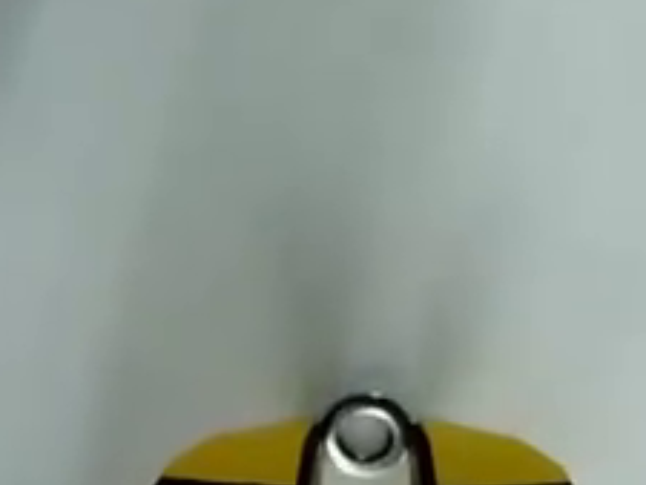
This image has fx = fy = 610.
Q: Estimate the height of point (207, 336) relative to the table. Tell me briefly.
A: Its height is 0 millimeters.
